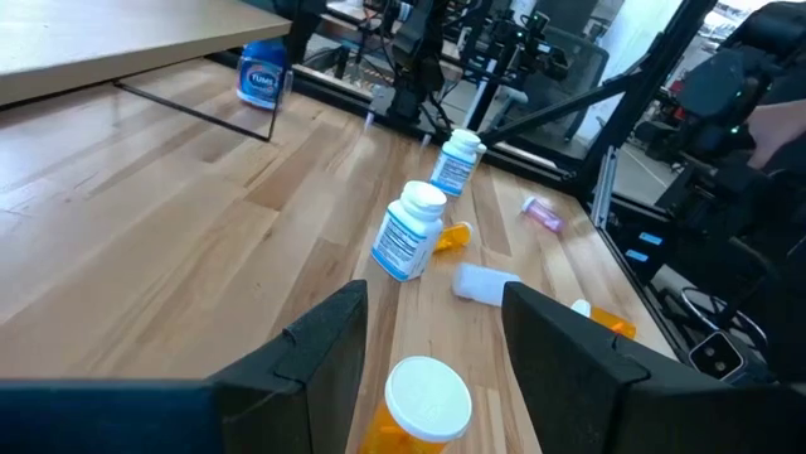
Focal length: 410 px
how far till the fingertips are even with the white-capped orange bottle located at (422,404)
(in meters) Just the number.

0.06

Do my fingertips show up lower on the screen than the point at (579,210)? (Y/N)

Y

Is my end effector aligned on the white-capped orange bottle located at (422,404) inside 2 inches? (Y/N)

N

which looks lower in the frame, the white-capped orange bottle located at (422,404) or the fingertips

the white-capped orange bottle located at (422,404)

